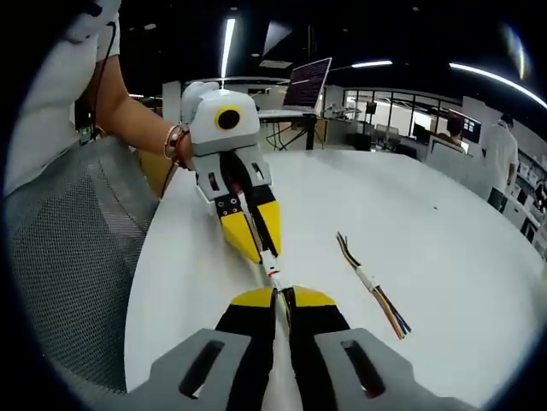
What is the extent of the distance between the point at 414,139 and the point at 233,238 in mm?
4784

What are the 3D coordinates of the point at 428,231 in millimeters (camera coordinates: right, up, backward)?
(274, -41, -247)

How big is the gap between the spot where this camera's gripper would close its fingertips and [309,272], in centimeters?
6.4

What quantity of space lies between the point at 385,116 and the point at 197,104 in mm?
6099

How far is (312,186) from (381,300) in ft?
0.914

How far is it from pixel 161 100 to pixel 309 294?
699.5 cm

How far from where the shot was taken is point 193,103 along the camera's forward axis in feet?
0.493

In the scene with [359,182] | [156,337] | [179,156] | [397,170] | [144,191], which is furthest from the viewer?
[397,170]

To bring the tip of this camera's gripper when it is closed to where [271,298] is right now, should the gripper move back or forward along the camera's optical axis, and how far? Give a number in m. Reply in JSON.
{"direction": "back", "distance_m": 0.029}

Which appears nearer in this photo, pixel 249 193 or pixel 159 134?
pixel 249 193

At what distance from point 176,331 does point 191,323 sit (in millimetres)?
18

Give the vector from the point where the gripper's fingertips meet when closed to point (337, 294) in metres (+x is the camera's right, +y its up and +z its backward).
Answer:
(0.047, -0.031, -0.033)

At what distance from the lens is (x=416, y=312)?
127 millimetres

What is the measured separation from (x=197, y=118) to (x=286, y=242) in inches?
7.01

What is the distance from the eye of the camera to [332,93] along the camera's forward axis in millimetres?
5281

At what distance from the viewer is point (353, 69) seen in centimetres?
401.7

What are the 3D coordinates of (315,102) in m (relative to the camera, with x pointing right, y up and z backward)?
(0.132, 0.386, -0.566)

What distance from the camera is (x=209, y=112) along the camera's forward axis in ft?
0.475

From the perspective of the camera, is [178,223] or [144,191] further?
[144,191]

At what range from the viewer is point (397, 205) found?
0.324 meters

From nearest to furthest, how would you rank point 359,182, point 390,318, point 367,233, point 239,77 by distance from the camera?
point 390,318 < point 367,233 < point 359,182 < point 239,77

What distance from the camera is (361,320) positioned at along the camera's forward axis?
132 mm

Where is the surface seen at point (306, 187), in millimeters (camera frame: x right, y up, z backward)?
(57, 46, -378)

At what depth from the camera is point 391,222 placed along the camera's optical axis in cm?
27.3

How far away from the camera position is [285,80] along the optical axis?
4.964 m

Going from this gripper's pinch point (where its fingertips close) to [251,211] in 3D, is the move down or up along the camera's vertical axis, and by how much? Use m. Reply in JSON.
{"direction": "up", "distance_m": 0.053}
